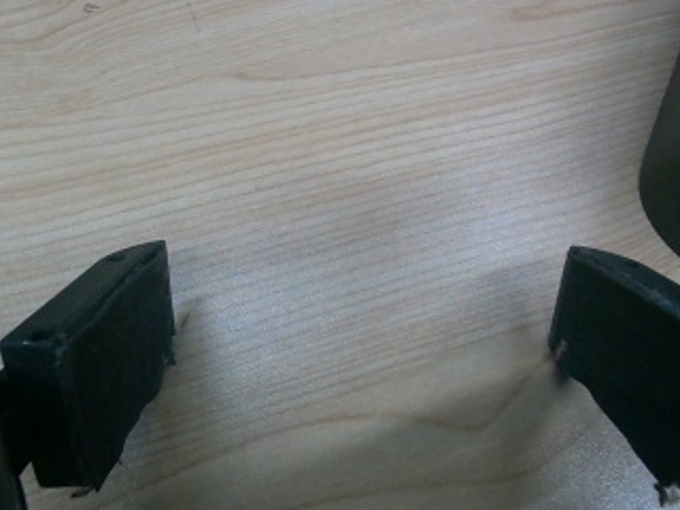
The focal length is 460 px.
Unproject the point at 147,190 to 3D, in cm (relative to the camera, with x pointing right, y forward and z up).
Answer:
(-5.8, 13.5, 1.9)

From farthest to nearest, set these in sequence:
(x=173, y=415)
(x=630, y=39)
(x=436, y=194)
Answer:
(x=630, y=39)
(x=436, y=194)
(x=173, y=415)

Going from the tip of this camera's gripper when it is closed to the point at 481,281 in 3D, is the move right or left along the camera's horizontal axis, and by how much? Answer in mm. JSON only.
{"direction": "right", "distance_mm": 34}

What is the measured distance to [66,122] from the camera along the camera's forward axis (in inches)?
5.65

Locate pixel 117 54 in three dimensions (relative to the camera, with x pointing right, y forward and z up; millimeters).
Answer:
(-77, 156, 70)

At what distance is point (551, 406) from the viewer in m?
0.118

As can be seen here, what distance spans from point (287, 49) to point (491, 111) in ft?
0.240

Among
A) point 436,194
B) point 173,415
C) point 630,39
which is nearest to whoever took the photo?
point 173,415

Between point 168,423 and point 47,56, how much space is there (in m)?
0.133

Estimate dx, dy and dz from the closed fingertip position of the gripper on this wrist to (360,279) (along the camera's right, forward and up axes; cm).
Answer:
(0.1, 1.4, 0.1)

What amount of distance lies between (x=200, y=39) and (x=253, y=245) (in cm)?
8.4

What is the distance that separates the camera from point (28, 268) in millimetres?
124

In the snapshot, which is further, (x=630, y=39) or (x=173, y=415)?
(x=630, y=39)

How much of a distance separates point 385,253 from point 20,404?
3.66 inches

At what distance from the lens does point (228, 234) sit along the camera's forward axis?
5.16 inches

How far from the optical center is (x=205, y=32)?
6.40 inches

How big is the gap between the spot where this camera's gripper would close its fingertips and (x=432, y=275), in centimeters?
2.6

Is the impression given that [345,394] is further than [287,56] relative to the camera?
No

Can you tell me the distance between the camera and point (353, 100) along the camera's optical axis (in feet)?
0.503

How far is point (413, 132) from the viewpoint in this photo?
14.9 cm

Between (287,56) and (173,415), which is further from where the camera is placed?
(287,56)

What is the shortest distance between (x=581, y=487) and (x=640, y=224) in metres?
0.079

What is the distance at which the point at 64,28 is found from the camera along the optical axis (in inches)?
6.29

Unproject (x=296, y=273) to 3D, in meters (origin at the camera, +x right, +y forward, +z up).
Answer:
(-0.012, 0.128, -0.005)

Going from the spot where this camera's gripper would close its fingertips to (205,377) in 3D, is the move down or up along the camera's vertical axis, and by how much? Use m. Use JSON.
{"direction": "down", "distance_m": 0.023}

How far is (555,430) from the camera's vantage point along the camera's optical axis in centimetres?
11.6
